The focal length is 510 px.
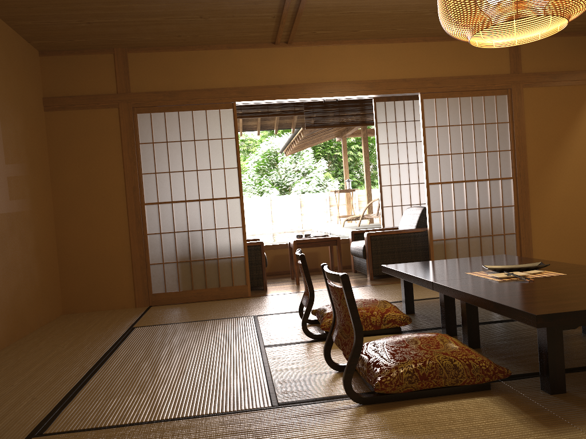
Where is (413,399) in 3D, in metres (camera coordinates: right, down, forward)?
(0.50, 0.70, 2.09)

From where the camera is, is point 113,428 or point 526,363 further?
point 526,363

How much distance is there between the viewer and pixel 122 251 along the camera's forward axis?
4.91 meters

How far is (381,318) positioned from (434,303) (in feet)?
3.52

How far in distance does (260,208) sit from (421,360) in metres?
10.8

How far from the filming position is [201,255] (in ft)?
25.8

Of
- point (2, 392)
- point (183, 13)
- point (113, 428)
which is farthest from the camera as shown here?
point (183, 13)

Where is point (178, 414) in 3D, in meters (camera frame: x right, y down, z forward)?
(-0.48, 0.78, 2.13)

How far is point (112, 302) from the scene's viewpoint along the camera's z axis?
491 cm

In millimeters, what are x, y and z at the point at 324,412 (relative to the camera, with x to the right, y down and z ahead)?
(125, 734, 2028)

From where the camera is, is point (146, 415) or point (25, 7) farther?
point (25, 7)

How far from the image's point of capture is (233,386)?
2432mm

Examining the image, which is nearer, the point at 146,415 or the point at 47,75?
the point at 146,415

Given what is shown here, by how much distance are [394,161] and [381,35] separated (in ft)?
23.1

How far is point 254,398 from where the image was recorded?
225 centimetres

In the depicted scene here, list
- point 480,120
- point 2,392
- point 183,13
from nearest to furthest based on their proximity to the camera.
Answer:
point 2,392, point 183,13, point 480,120

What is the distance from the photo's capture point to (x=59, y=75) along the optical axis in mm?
4797

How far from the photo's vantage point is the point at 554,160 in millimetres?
5406

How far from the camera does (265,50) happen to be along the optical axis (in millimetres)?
5019

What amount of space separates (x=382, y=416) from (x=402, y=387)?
0.16 metres

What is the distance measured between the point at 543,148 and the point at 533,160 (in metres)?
0.17

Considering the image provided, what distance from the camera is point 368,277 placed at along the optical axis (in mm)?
5608

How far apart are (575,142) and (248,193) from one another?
42.3ft
